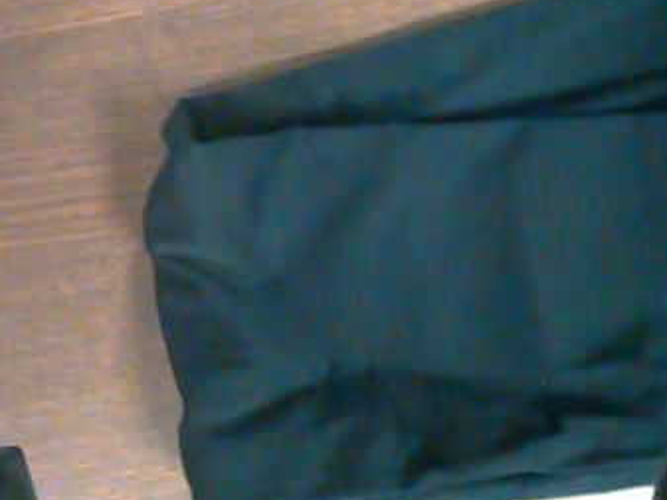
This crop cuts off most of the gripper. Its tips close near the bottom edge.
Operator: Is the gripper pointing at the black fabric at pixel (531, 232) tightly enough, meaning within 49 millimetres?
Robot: Nope.
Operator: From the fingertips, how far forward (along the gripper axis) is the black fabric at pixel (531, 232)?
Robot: About 19.2 centimetres.
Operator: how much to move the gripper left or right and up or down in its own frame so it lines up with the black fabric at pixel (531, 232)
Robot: Right by 8.1 centimetres / down by 4.6 centimetres.
